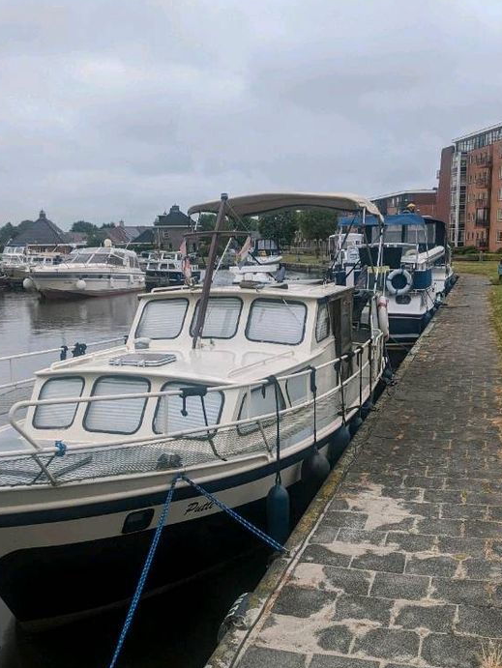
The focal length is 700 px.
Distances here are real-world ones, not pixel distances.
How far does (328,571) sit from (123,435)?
2.82 m

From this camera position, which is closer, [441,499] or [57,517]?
[57,517]

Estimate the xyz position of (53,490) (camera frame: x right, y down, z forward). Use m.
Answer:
(-1.80, 1.43, 6.29)

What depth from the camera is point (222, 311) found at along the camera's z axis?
1054 cm

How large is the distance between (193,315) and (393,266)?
16396 millimetres

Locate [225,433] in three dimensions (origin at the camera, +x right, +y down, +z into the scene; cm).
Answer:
(-28, 110, 765)

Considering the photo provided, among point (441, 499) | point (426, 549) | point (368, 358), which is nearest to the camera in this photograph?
point (426, 549)

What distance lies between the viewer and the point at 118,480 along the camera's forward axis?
650 cm

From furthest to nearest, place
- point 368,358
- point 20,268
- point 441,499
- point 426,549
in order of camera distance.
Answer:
point 20,268 > point 368,358 > point 441,499 > point 426,549

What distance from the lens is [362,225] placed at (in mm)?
13898

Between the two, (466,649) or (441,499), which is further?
(441,499)

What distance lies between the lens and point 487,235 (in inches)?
2880

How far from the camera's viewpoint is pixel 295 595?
5.69m

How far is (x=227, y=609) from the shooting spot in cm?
778

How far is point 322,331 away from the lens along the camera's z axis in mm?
10522

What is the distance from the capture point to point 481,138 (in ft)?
259

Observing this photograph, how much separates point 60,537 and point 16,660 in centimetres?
176

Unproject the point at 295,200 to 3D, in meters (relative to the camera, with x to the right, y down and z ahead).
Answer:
(0.76, -2.29, 12.25)

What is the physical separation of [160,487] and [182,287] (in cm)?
504

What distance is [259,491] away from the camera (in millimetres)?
8184

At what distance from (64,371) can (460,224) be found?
77826mm

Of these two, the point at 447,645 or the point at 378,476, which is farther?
the point at 378,476

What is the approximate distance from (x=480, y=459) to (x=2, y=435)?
5.94 metres
